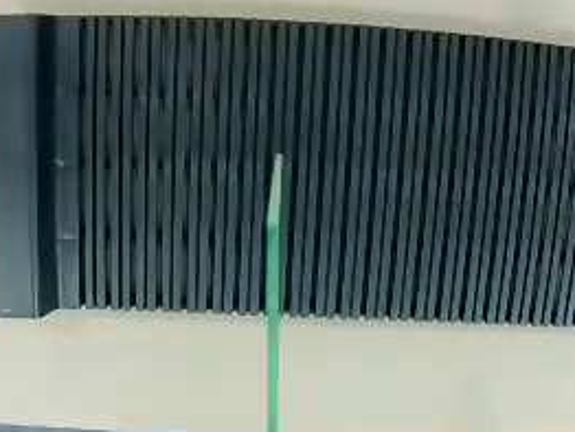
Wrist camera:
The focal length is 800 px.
(1) What's the depth of pixel [497, 314] in this frame? Tell me briefly.
Solution: Approximately 0.487 meters.
(2) Along the viewing direction, how far away is the black slotted rack at [477, 187]? Tell me briefly.
Solution: Roughly 0.471 meters from the viewpoint.
(3) What depth would a depth sensor at the camera report for pixel [165, 266]? Tell me briefly.
Solution: 0.468 meters from the camera.
(4) What is the distance between the camera and pixel [159, 292]? Tell me briefly.
Solution: 0.475 meters.
